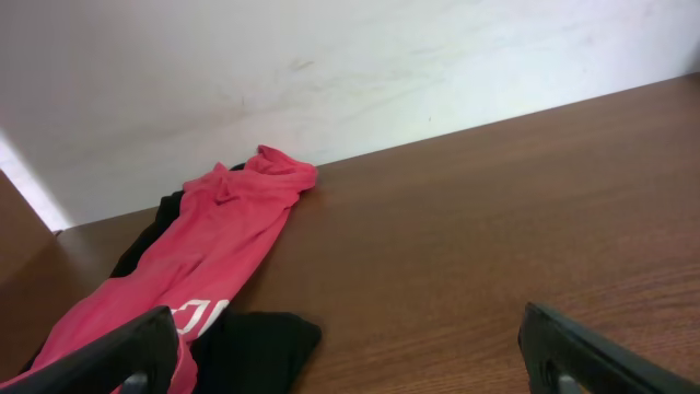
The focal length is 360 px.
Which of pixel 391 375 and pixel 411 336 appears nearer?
pixel 391 375

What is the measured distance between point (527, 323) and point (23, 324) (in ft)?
1.92

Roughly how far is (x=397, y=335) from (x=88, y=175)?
0.63 metres

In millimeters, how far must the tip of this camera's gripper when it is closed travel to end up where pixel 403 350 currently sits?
206

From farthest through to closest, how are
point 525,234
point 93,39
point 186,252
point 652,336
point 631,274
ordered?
point 93,39 → point 186,252 → point 525,234 → point 631,274 → point 652,336

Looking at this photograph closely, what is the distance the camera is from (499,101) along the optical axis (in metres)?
0.60

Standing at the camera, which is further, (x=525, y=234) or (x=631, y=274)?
(x=525, y=234)

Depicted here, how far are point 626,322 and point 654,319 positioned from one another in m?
0.02

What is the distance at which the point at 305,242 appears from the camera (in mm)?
438

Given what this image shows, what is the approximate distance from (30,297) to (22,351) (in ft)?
0.43

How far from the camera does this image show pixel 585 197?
383 millimetres

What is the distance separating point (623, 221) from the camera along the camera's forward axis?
33.9 centimetres

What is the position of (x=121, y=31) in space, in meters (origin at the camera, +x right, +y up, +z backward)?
(-0.338, 0.245, -0.518)

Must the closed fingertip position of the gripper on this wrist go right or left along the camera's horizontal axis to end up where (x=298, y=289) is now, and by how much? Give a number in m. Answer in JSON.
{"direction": "left", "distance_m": 0.054}

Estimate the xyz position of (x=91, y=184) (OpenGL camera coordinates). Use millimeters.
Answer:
(-471, 24, -637)

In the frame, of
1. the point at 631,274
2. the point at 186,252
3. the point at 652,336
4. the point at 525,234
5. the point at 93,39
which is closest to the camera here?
the point at 652,336

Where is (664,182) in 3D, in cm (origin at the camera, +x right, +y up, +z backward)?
(33.4, 1.6, -37.4)

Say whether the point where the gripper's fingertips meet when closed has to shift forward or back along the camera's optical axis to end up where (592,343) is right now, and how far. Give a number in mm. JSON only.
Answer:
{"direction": "back", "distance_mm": 26}

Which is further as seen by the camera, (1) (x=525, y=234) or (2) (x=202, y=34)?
(2) (x=202, y=34)

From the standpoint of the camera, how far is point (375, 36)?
538 millimetres

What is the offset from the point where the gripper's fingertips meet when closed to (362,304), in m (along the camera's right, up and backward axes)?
(0.012, -0.066, -0.234)

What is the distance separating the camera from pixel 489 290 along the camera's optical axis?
0.31 meters

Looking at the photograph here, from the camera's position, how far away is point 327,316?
1.070 feet

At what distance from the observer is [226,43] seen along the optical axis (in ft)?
1.75

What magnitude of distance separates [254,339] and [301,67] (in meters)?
0.41

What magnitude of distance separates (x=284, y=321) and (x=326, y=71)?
39.3 centimetres

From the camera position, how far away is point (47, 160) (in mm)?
611
